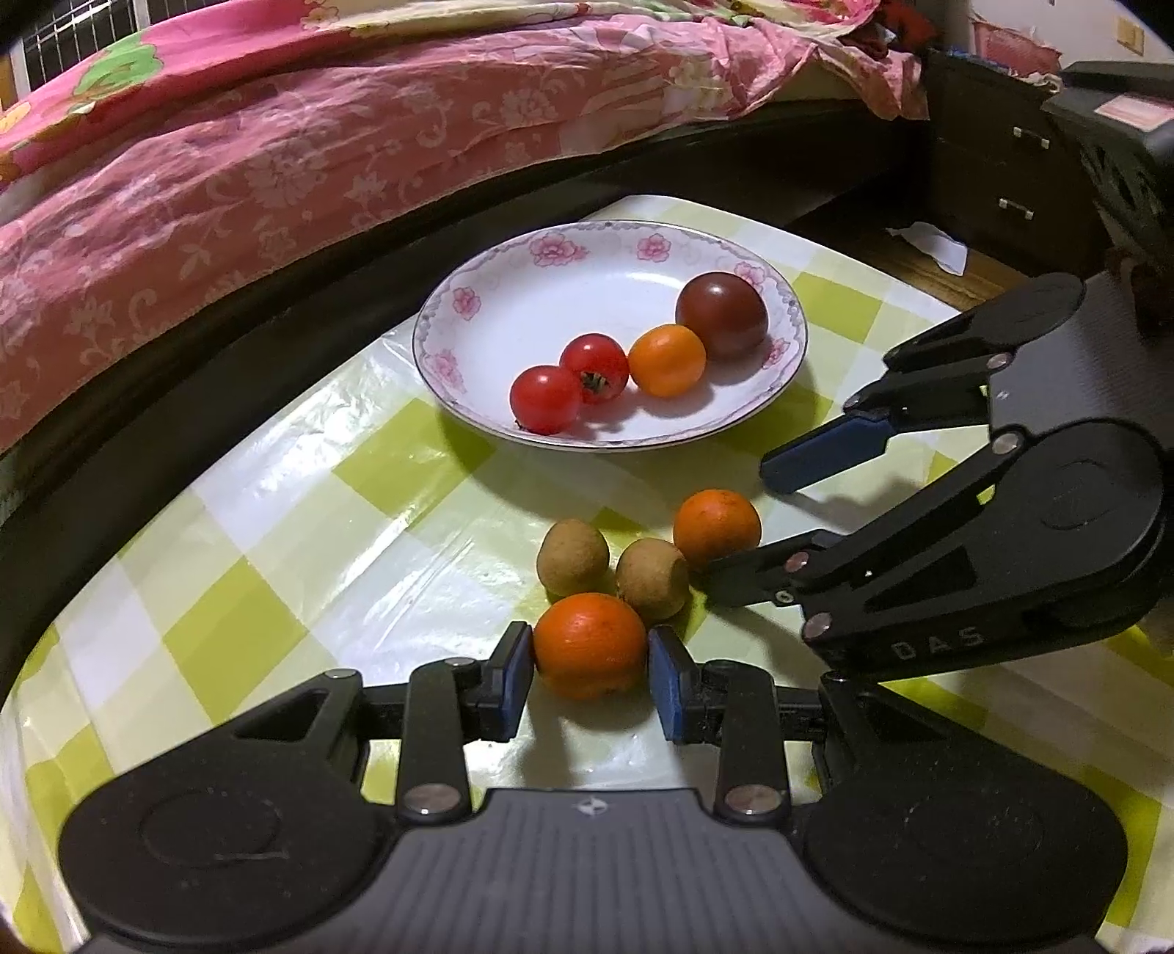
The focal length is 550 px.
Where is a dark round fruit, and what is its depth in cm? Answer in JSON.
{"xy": [719, 306], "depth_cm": 22.2}
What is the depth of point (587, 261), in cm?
29.5
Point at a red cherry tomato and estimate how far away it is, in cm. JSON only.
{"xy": [596, 359], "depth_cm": 21.7}
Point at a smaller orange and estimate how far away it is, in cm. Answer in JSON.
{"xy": [666, 359], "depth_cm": 21.9}
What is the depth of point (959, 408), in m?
0.139
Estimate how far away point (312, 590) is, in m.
0.193
